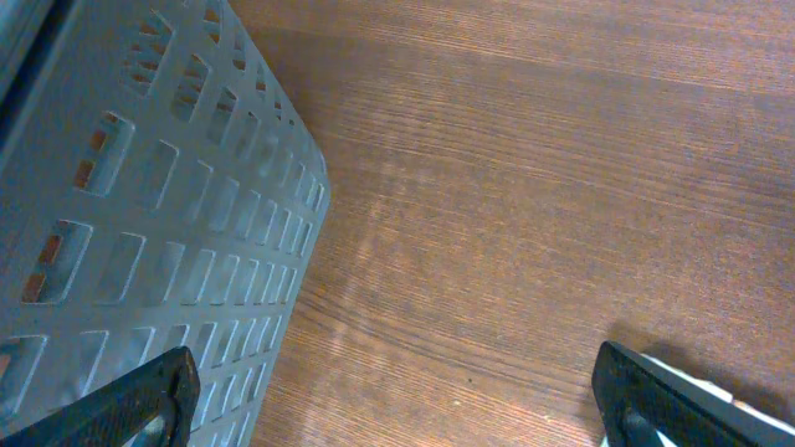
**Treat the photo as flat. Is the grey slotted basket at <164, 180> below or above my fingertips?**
Above

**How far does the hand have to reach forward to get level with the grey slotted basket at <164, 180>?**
7.8 cm

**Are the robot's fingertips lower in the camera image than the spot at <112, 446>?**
No

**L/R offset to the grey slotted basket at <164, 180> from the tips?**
Left: 9.1 cm

